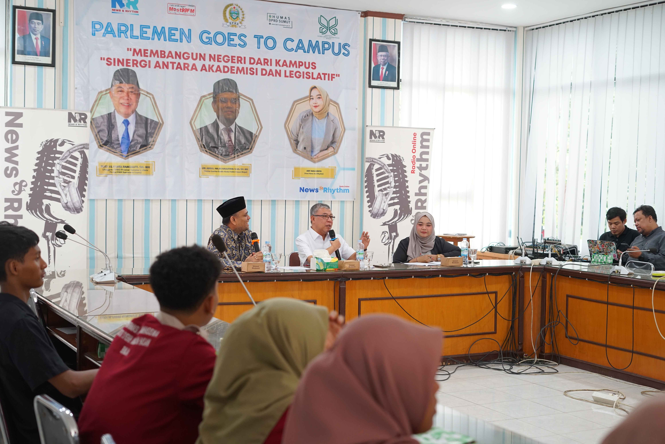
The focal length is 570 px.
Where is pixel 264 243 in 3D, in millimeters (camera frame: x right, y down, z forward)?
(-635, 198, 5332)

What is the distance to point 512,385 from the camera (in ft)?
13.4

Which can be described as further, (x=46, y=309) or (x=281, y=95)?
(x=281, y=95)

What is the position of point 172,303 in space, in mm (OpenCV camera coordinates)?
(-395, 201, 1419)

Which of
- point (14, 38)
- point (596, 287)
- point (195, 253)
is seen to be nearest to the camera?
point (195, 253)

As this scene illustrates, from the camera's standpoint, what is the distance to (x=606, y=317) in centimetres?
424

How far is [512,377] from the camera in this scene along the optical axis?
428cm

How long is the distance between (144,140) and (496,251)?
13.2 feet

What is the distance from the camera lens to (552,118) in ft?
22.6

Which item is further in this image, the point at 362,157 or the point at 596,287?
the point at 362,157

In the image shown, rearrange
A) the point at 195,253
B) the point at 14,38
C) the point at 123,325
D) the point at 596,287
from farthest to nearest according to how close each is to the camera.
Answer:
the point at 14,38 → the point at 596,287 → the point at 123,325 → the point at 195,253

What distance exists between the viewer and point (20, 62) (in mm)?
5266

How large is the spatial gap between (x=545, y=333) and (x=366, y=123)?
118 inches

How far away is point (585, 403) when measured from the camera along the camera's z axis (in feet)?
12.1

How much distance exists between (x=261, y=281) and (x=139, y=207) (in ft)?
7.30

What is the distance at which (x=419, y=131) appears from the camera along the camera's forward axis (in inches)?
252

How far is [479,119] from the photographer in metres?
7.06

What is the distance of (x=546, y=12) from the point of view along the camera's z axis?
6.50 metres

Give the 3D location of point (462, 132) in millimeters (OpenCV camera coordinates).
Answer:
(1584, -1085, 6984)

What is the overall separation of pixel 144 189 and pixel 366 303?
8.68ft

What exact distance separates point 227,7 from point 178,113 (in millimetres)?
1200

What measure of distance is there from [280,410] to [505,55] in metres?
6.88

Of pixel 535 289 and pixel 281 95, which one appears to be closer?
pixel 535 289
